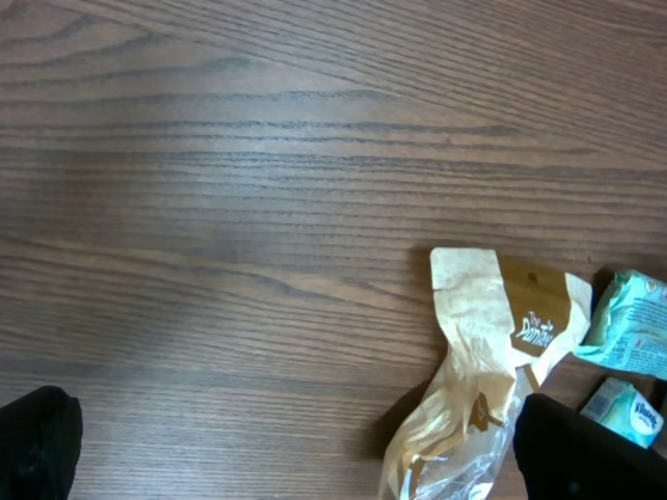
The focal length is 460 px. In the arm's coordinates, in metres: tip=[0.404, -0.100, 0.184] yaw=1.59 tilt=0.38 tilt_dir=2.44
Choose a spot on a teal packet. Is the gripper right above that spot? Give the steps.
Teal packet: pixel (649, 320)
Spot straight below the gripper: (211, 256)
Offset right in the picture ≈ 0.321 m
Offset up in the picture ≈ -0.056 m
Picture right, in the arm's axes = (cos(yaw), sin(yaw)) = (cos(1.59), sin(1.59)) = (-0.019, 1.000)
Picture up, in the arm's axes = (-sin(yaw), cos(yaw)) = (-1.000, -0.019)
Move = offset right × picture right + offset up × picture up = 0.321 × (-0.019, 1.000) + (-0.056) × (-1.000, -0.019) = (0.050, 0.322) m
Target = tip + move = (0.404, -0.100) + (0.050, 0.322) = (0.454, 0.222) m
Length of the move = √(0.050² + 0.322²) = 0.326 m
Lined up (within 0.02 m)? 0.326 ≥ 0.02, so no
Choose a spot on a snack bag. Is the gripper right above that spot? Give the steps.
Snack bag: pixel (511, 304)
Spot straight below the gripper: (211, 256)
Offset right in the picture ≈ 0.177 m
Offset up in the picture ≈ -0.028 m
Picture right, in the arm's axes = (cos(yaw), sin(yaw)) = (cos(1.59), sin(1.59)) = (-0.019, 1.000)
Picture up, in the arm's axes = (-sin(yaw), cos(yaw)) = (-1.000, -0.019)
Move = offset right × picture right + offset up × picture up = 0.177 × (-0.019, 1.000) + (-0.028) × (-1.000, -0.019) = (0.025, 0.178) m
Target = tip + move = (0.404, -0.100) + (0.025, 0.178) = (0.429, 0.078) m
Length of the move = √(0.025² + 0.178²) = 0.180 m
Lined up (within 0.02 m)? 0.180 ≥ 0.02, so no
